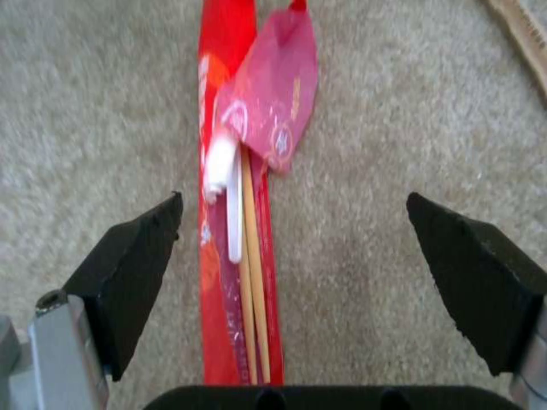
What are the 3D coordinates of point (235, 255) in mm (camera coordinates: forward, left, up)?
(153, 21, -21)

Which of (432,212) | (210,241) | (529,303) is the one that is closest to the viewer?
(529,303)

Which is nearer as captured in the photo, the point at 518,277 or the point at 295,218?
the point at 518,277

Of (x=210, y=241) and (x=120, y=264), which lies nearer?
(x=120, y=264)

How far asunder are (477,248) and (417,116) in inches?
4.70

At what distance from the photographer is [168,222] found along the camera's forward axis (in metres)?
0.118

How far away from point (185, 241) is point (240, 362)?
64 mm

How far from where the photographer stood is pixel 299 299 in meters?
0.163

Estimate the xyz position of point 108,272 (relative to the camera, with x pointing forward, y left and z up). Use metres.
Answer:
(0.079, 0.048, -0.015)

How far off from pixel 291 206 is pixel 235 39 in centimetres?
8.8

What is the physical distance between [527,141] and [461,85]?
0.049m

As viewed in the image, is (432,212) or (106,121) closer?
(432,212)

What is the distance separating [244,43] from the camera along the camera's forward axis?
178 millimetres

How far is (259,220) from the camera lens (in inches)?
6.55

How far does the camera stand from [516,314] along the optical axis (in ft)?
0.238

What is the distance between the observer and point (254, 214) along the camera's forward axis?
6.45 inches

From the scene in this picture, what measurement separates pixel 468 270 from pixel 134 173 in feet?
0.614

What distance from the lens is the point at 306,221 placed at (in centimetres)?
17.3

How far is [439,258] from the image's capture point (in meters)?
0.104

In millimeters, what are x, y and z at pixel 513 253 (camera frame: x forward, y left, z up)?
(81, -71, -11)

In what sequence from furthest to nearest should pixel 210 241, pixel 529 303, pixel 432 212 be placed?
pixel 210 241 > pixel 432 212 > pixel 529 303

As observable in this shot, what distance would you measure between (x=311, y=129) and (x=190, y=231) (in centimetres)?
9.4

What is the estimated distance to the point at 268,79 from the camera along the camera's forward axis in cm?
16.5
